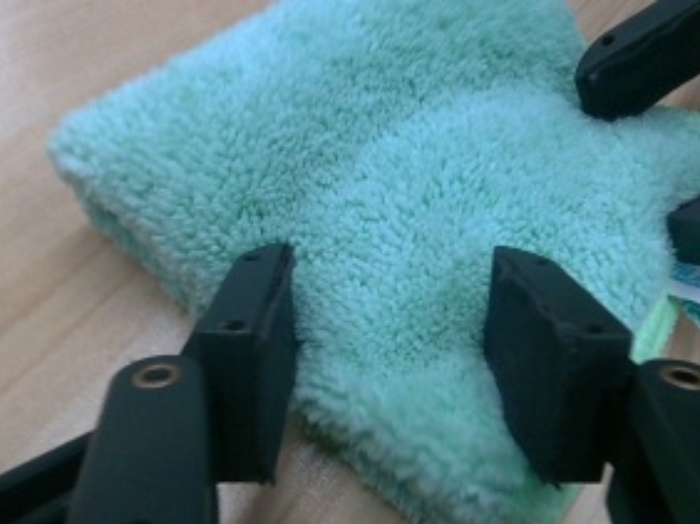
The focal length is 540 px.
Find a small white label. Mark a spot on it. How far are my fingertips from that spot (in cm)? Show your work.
Where the fingertips would meet: pixel (405, 307), depth ~ 11.2 cm
Small white label: pixel (696, 299), depth ~ 11.8 cm
Forward = object depth - fingertip depth = 11.8 - 11.2 = 0.6 cm
Right of the fingertips ~ 6.5 cm
Down from the fingertips ~ -0.2 cm
Total distance = sqrt(forward**2 + right**2 + down**2) = sqrt(0.6**2 + 6.5**2 + (-0.2)**2) = 6.5 cm
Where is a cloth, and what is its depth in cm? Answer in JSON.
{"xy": [415, 160], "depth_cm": 11.1}
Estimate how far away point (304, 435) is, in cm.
10.7
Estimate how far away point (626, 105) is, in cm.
14.1
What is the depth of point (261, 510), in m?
0.10
